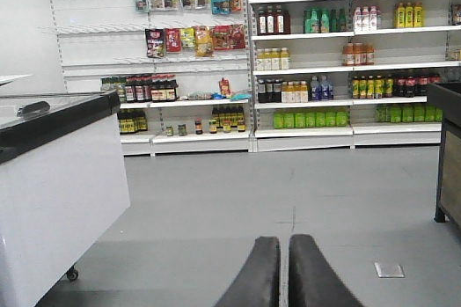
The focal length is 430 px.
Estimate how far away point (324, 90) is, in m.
3.876
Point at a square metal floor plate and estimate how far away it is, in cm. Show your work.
Position in the image: (385, 269)
Opposite edges: (376, 270), (403, 270)
Apparent size = 403 - 376 = 27 px
Real size: about 11.4 cm
Distance = focal length * real size / apparent size = 430 * 11.4 / 27 = 181.6 cm
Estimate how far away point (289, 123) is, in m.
4.021
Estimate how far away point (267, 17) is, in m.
3.689
